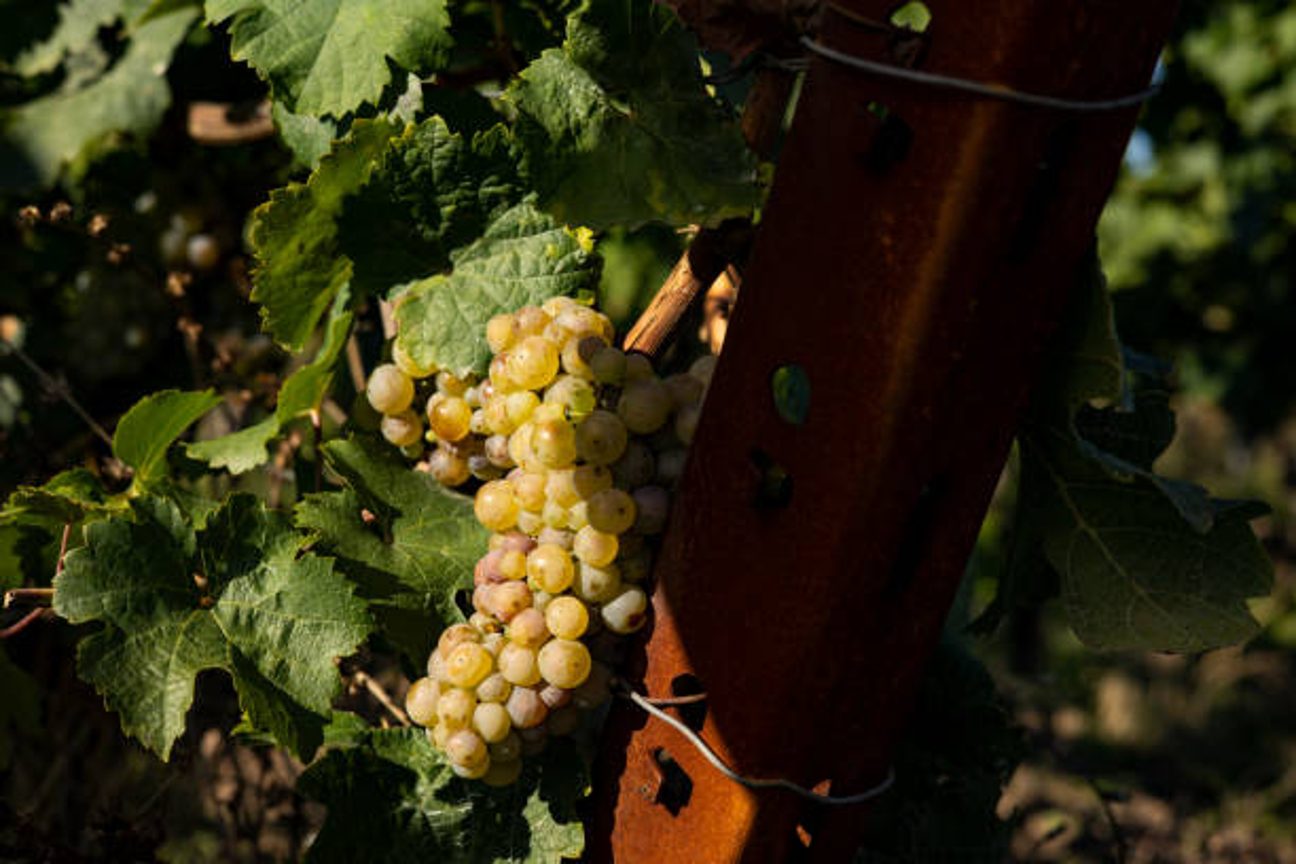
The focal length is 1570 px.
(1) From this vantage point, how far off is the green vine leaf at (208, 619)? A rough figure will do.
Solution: 49 cm or so.
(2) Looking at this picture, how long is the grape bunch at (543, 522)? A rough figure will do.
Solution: I'd put the grape bunch at (543, 522) at 14 cm.
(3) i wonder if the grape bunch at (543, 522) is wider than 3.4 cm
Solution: yes
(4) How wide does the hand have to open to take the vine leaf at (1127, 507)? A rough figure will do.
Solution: I'd estimate 10 cm.
